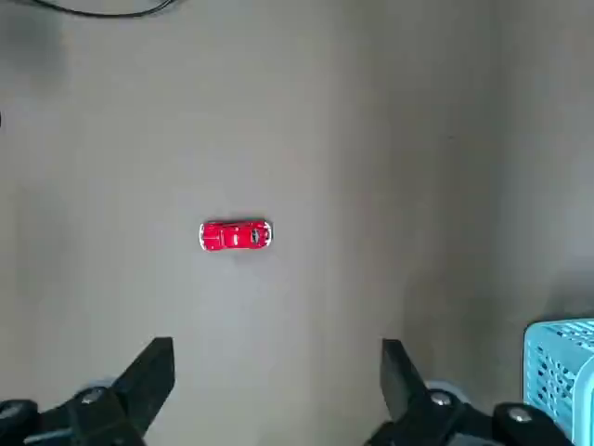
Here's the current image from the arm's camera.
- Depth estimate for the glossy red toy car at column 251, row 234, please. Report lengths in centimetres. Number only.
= 57.8
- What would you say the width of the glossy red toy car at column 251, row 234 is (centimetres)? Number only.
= 4.3
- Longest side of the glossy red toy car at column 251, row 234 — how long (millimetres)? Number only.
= 116
